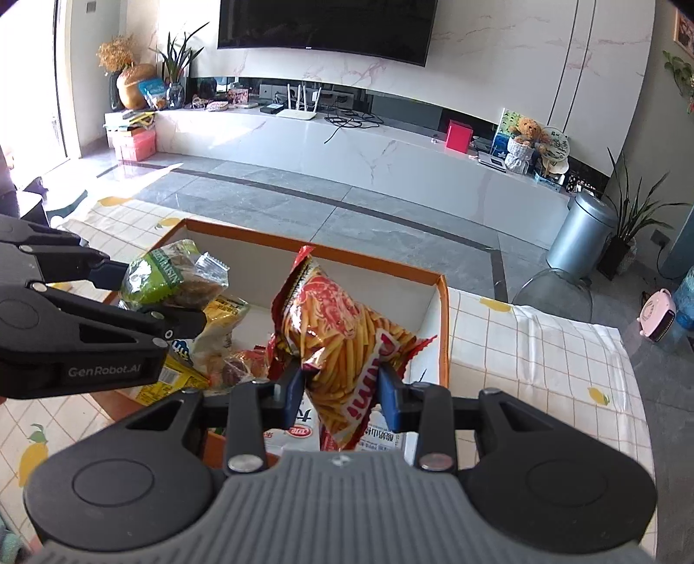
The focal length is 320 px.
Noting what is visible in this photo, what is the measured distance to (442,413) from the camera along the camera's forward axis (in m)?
0.077

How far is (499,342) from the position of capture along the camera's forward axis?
398 millimetres

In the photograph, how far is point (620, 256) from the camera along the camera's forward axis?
1.303m

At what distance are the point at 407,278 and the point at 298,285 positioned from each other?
193 millimetres

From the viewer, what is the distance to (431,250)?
50.03 inches

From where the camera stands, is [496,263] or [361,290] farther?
[496,263]

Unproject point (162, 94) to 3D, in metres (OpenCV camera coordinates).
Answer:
(-1.156, -1.263, 1.537)

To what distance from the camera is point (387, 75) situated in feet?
4.513

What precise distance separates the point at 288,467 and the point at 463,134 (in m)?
1.662

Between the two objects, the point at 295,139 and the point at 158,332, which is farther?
the point at 295,139

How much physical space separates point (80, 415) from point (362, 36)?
1.695m

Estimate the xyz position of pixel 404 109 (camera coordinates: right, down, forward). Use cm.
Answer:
(31.5, -97.4, 150.3)

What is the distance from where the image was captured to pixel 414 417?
0.092 meters

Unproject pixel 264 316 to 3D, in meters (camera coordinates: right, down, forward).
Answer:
(-0.095, 0.028, 0.378)

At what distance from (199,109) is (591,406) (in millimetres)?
2109

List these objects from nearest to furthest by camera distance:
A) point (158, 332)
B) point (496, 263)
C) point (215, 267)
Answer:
point (158, 332)
point (215, 267)
point (496, 263)

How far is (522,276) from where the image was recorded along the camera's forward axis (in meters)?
1.241

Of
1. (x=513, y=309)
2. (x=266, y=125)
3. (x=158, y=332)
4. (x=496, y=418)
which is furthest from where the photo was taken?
(x=266, y=125)

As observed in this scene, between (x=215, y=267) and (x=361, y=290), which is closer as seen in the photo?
(x=215, y=267)

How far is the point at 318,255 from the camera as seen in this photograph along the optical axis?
0.318 metres

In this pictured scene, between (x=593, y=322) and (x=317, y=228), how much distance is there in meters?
1.257

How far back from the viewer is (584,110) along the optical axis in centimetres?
111.6

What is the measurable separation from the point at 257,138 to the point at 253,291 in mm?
1477
